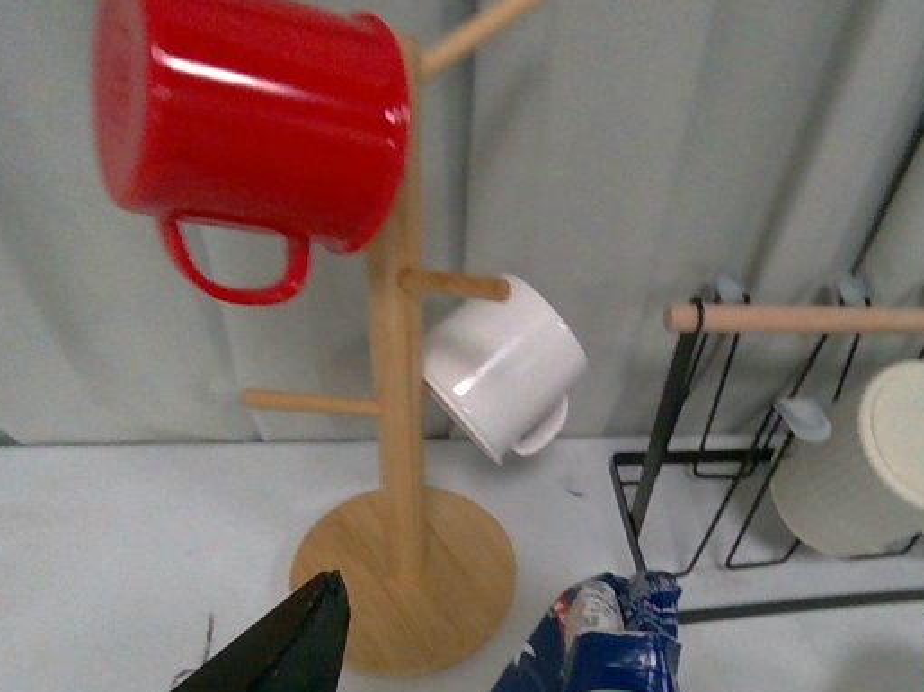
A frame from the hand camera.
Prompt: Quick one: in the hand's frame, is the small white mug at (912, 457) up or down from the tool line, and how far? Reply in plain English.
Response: The gripper's vertical error to the small white mug at (912, 457), expressed in its own frame, is 4 in down.

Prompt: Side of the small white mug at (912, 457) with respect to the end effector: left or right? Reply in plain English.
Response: Relative to the gripper, the small white mug at (912, 457) is on the right.

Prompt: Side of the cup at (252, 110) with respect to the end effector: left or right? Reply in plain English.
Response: Relative to the gripper, the cup at (252, 110) is on the left.

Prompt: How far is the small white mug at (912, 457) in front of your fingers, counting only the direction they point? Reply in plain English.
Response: The forward distance from the fingertips along the approach axis to the small white mug at (912, 457) is 8 in.

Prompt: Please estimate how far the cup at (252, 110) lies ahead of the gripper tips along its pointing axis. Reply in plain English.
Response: Looking down the gripper's axis, the fingertips are behind the cup at (252, 110) by 5 in.

